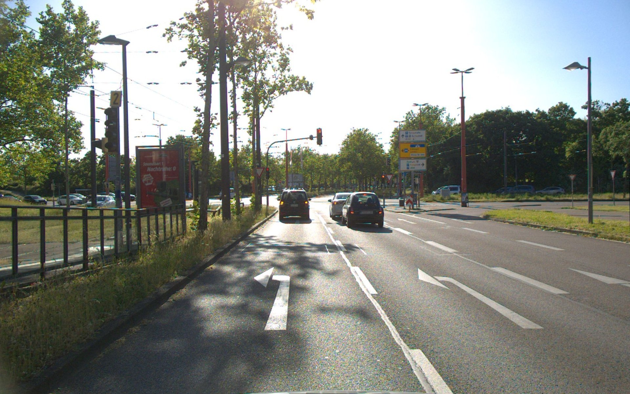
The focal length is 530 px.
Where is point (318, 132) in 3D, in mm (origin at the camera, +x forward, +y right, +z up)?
(38352, -110, 4254)

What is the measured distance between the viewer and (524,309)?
717 cm

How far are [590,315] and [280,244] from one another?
10.1m

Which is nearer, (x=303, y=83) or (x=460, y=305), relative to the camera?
(x=460, y=305)

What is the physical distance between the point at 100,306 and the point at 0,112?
41116 mm

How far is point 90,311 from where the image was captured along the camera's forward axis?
19.1 ft

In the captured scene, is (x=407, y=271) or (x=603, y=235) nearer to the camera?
(x=407, y=271)

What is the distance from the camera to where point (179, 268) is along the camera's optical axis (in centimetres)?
933

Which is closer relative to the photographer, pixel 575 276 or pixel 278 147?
pixel 575 276

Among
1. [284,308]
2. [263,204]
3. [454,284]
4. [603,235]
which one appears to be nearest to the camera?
[284,308]

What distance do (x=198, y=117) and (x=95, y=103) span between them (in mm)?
26839

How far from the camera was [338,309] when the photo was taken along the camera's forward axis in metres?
7.21

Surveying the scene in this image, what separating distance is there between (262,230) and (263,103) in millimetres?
14513

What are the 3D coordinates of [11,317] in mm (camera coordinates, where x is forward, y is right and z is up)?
(5477, -3187, -1222)

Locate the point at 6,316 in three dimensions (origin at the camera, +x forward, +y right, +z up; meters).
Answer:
(5.51, -3.26, -1.21)

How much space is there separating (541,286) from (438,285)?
1736 millimetres

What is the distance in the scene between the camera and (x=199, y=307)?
7096 mm

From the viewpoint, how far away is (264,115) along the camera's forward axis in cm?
3371

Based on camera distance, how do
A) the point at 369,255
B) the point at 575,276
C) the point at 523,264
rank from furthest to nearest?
the point at 369,255 → the point at 523,264 → the point at 575,276

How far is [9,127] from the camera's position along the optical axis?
45.6 m

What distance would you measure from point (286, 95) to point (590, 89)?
55.0 ft

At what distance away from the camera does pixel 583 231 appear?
63.1 feet

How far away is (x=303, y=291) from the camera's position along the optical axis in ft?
27.5
